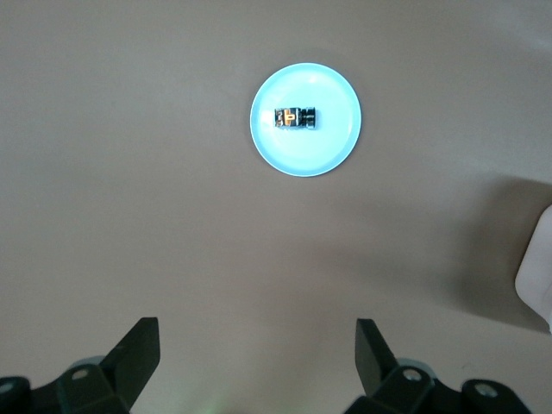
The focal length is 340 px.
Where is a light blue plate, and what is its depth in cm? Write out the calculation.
Location: (332, 147)
Endpoints: (306, 63), (306, 176)
Size in pixels = 176 - 63 = 113 px
Physical size: about 18.6 cm
Distance = focal length * physical size / size in pixels = 340 * 18.6 / 113 = 56.0 cm
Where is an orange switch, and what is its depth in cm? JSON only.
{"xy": [291, 117], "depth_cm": 54.4}
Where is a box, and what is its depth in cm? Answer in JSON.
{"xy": [539, 276], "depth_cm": 52.0}
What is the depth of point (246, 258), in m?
0.631
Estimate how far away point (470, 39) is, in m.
0.533
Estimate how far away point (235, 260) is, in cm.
63.4
